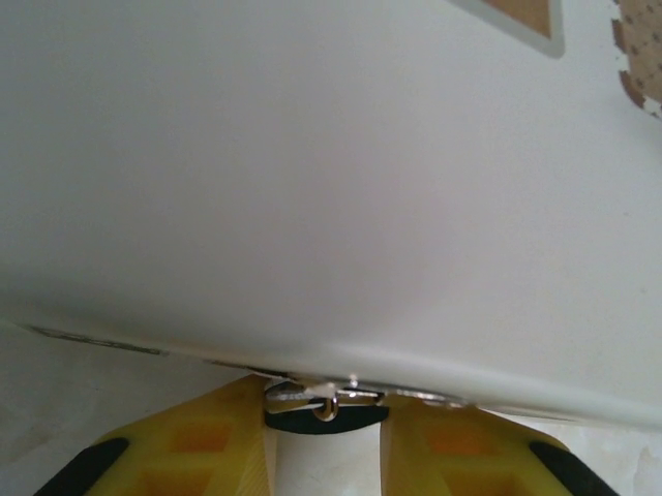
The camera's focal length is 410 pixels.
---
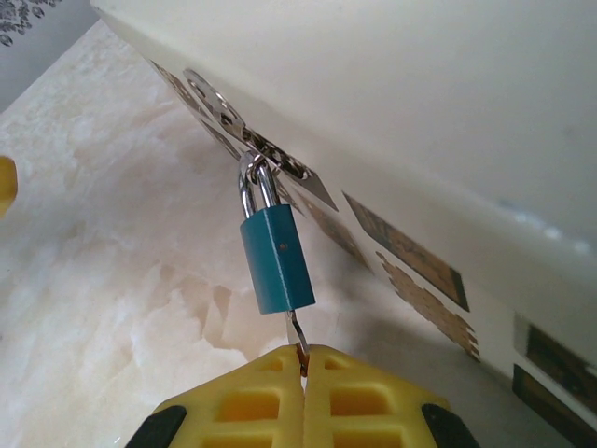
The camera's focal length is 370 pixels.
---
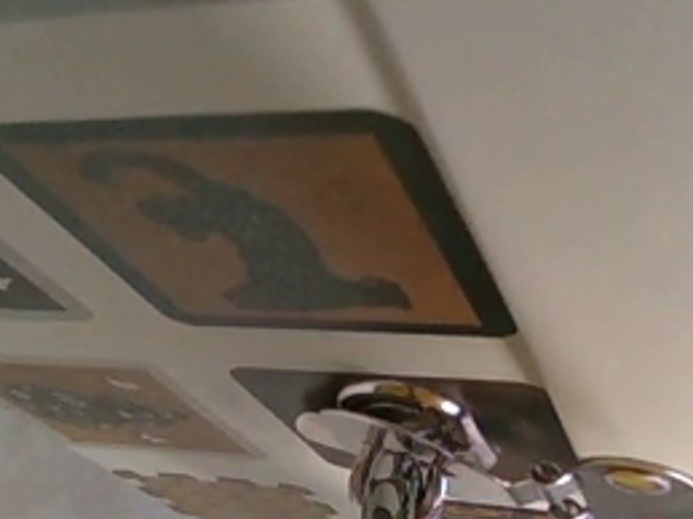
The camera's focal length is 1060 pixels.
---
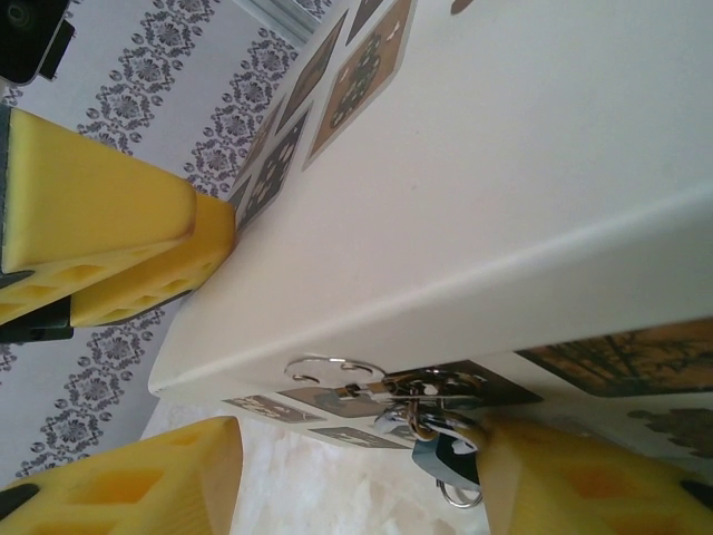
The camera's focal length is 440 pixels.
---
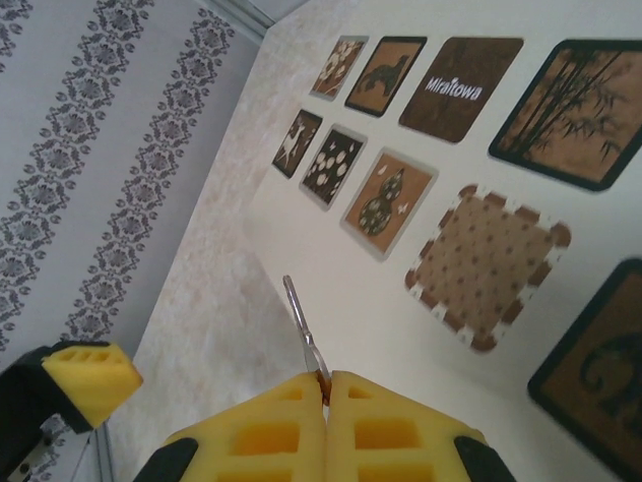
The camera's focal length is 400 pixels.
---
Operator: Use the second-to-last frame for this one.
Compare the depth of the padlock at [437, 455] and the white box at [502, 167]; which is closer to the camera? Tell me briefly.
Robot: The nearer one is the white box.
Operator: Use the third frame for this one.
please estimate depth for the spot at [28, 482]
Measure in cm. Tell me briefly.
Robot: The camera is 19.8 cm from the spot at [28, 482].
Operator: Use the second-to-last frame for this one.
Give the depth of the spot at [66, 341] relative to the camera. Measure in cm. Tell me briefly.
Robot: Roughly 56.4 cm from the viewpoint.
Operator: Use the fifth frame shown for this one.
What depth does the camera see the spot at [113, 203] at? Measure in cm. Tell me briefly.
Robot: Maybe 66.2 cm.
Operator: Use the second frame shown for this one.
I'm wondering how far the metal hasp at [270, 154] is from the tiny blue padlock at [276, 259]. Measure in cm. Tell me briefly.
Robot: Looks like 2.5 cm.
